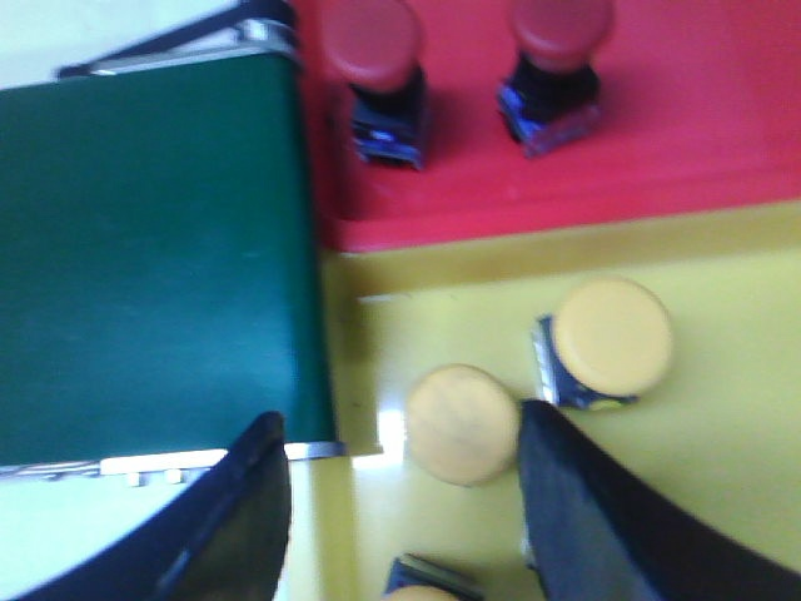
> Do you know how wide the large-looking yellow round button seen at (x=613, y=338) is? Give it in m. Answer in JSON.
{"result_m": 0.038}
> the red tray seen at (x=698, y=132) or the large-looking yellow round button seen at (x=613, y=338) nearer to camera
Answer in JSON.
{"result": "large-looking yellow round button"}
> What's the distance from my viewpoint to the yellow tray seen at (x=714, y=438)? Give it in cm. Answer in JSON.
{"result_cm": 26.3}
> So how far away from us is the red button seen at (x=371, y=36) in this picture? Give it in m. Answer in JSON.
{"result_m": 0.232}
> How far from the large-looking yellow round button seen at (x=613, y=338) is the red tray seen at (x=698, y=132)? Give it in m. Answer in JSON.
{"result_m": 0.150}
